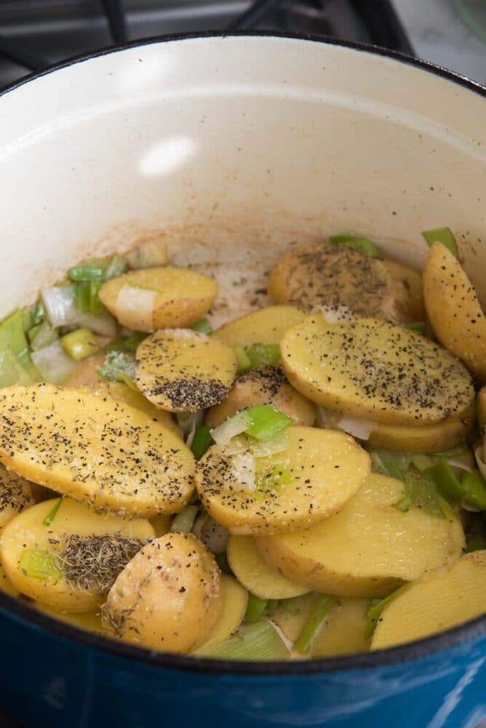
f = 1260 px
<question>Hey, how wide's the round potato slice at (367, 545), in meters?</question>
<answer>about 0.043 m</answer>
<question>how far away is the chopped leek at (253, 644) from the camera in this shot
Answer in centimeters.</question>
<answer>about 45.8 cm</answer>
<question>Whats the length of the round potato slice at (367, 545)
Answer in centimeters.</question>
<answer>about 7.3 cm</answer>
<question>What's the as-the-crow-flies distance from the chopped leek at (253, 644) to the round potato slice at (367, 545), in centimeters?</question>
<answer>about 5.5 cm</answer>
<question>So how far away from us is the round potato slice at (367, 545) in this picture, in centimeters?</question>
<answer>about 46.1 cm</answer>
